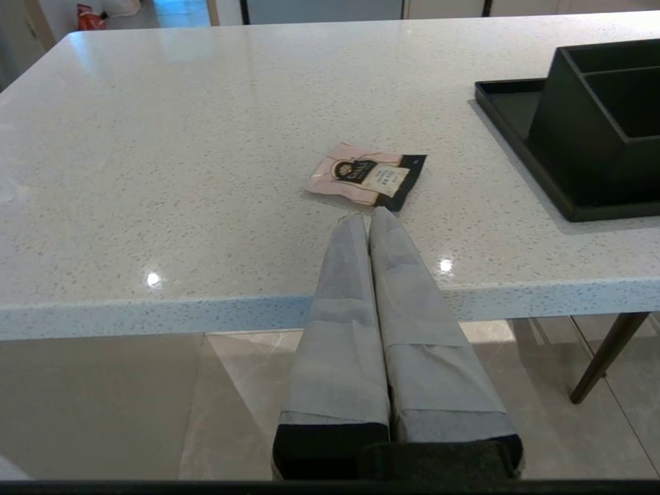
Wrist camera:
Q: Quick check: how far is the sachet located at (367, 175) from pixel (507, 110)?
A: I'd say 20.9 cm.
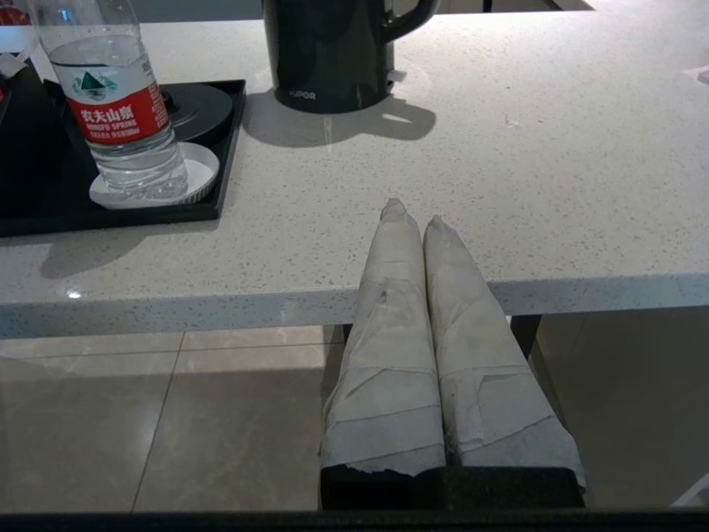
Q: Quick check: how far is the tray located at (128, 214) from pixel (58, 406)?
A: I'd say 115.8 cm.
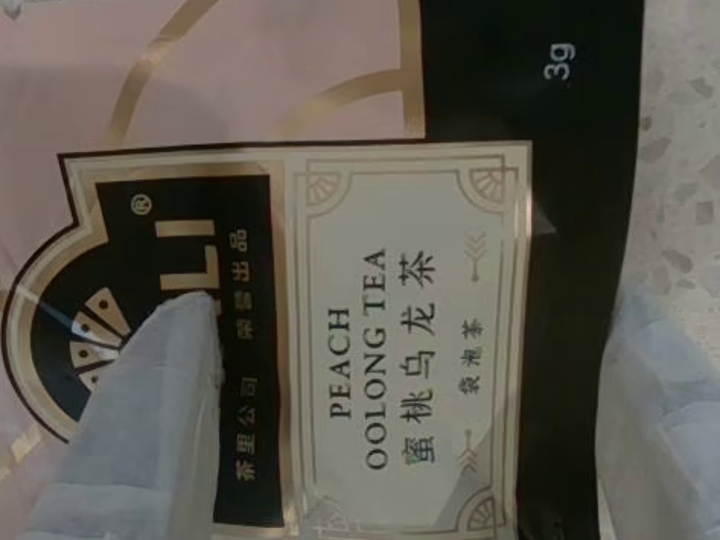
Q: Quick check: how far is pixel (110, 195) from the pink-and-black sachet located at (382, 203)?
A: I'd say 3.4 cm.
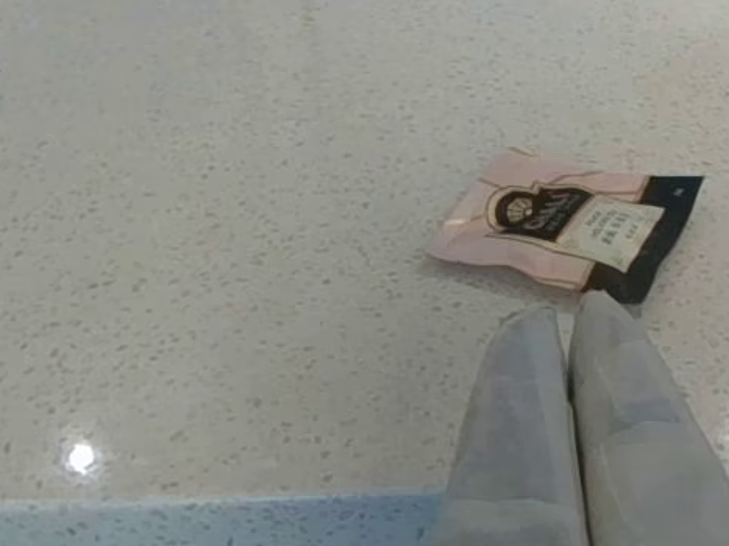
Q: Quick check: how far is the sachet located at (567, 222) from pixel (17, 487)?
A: I'd say 22.2 cm.
